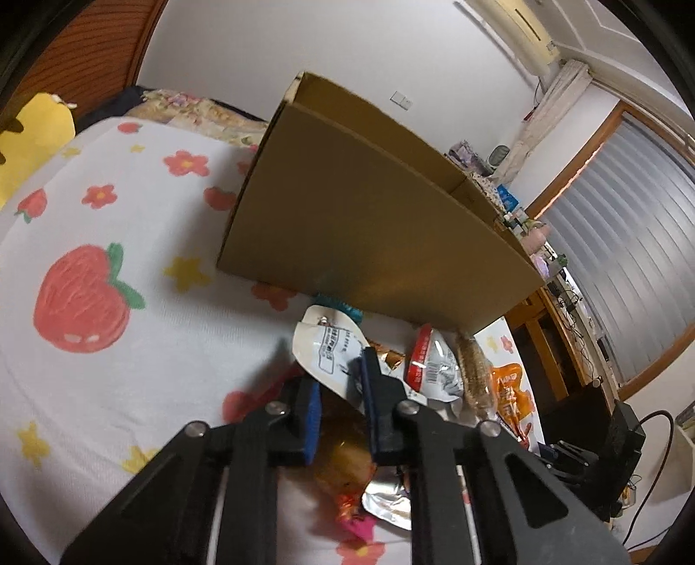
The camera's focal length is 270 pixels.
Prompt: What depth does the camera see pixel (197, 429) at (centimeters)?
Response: That's 6.3 centimeters.

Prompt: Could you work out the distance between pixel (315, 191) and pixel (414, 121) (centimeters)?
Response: approx 217.3 centimeters

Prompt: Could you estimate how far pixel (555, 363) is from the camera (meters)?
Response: The camera is 0.972 meters from pixel (555, 363).

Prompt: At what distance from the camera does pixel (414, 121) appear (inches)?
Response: It's roughly 70.2 inches from the lens.

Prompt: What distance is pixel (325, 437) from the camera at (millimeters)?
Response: Estimated at 112 millimeters.

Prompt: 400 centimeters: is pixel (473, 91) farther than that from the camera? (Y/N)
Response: N.

